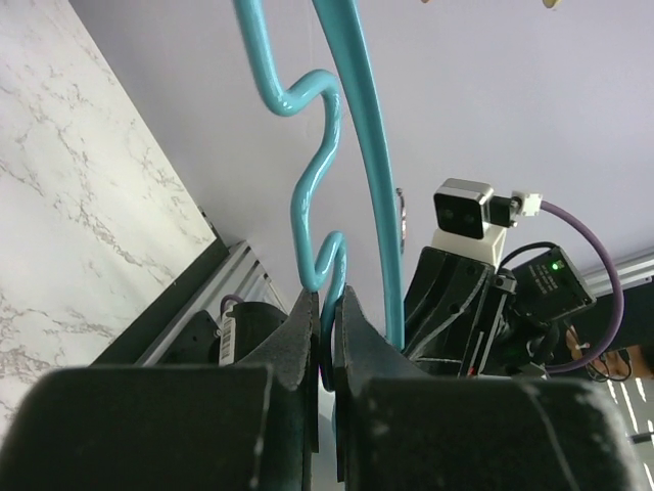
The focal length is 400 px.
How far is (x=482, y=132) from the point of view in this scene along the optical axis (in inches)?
22.99

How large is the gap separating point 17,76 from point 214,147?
0.842 ft

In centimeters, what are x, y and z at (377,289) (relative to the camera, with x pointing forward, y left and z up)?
(73.0, -8.1, -7.8)

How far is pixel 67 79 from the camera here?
460mm

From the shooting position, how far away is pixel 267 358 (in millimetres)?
84

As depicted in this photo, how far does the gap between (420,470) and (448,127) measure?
2.003ft

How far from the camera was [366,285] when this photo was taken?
72.8cm

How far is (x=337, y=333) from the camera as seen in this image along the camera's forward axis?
9.9 cm

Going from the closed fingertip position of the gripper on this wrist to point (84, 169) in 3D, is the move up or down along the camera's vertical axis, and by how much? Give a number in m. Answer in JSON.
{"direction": "up", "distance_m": 0.103}

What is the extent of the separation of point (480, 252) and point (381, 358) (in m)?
0.252

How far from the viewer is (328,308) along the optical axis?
0.119m

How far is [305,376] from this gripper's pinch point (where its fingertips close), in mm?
78

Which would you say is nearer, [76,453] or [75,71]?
[76,453]

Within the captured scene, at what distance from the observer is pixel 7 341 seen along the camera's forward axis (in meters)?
0.302

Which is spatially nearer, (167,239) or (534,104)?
(167,239)

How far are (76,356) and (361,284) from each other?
47.2cm

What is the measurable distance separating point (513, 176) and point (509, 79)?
142 millimetres

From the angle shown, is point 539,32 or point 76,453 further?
point 539,32

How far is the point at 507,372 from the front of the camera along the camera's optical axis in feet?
1.251

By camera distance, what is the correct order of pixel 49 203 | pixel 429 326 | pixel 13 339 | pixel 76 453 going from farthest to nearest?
pixel 49 203 > pixel 13 339 > pixel 429 326 > pixel 76 453

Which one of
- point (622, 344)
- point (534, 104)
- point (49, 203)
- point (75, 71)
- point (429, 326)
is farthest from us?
point (622, 344)

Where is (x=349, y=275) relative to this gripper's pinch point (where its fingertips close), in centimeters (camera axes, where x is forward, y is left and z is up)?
(57.2, -3.3, -3.3)

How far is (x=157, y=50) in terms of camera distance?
21.80 inches

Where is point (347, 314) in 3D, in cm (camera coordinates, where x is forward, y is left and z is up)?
(11.2, -0.4, -1.9)

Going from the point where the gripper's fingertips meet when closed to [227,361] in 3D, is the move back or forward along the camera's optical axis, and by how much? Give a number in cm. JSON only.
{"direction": "forward", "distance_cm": 21.6}

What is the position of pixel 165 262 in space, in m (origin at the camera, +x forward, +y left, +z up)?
(0.497, 0.209, -0.019)

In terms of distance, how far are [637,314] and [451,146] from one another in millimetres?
496
